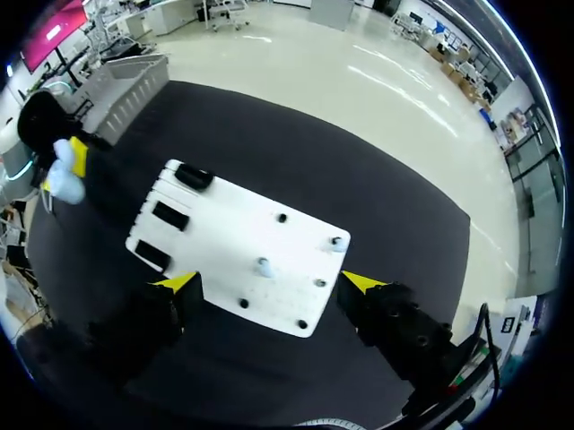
How far away does the pale earbud seen at 264,267 sit from the point where this was shot, in centimetres? 22
What distance is there between the surface at 395,262 and the pale earbud seen at 264,267, in centimetres? 21
What distance is the surface at 128,207 from the camera at, in centimetres? 24
Tell me the distance between the surface at 128,207 and the surface at 136,274. In centimetres, please. 11
